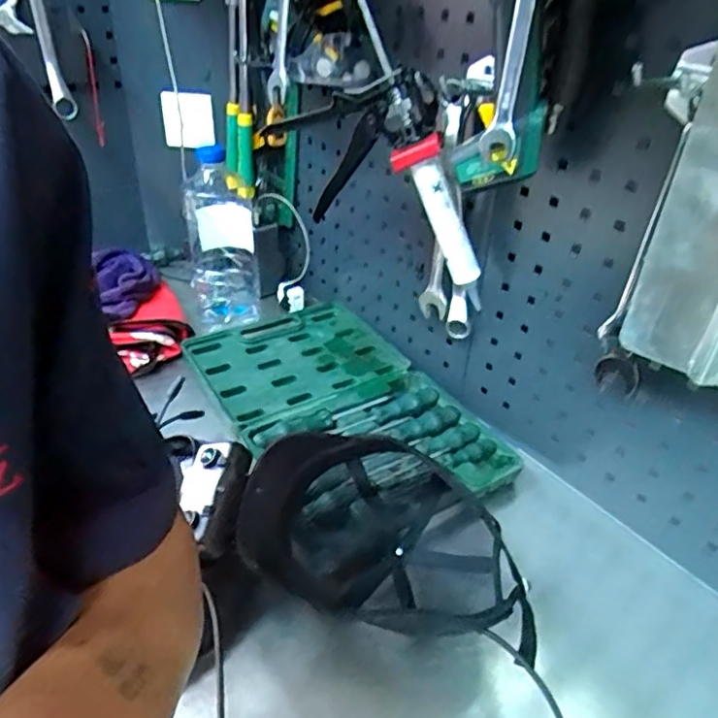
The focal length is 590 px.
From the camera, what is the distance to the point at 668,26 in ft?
1.370

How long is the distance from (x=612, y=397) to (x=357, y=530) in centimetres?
29.3

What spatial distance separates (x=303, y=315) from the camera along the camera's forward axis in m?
0.933

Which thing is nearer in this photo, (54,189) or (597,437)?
(54,189)

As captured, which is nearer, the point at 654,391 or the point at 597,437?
the point at 654,391

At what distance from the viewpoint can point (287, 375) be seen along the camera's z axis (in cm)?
82.1

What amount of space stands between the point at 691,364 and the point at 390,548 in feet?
1.051

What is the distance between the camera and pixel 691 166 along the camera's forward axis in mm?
420

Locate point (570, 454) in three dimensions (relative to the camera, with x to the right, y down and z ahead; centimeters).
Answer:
(24.3, 11.0, 67.7)

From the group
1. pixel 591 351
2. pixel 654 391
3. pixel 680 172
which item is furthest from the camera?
pixel 591 351

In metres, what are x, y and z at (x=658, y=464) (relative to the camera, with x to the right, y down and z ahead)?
(0.296, 0.104, 0.583)

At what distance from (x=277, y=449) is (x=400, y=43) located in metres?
0.458

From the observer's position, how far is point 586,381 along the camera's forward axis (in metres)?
0.620

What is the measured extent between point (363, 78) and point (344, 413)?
39.9 centimetres

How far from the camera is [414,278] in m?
0.798

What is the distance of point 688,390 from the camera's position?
52.9 centimetres

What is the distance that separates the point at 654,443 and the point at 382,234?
0.442 meters

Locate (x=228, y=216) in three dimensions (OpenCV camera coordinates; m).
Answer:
(-0.189, -0.206, 0.852)

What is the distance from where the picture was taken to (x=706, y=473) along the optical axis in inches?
21.52

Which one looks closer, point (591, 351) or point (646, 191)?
point (646, 191)

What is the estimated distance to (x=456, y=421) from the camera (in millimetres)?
732

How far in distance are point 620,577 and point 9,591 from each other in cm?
57.7

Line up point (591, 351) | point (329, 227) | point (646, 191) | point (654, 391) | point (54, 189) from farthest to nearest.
point (329, 227) → point (591, 351) → point (654, 391) → point (646, 191) → point (54, 189)
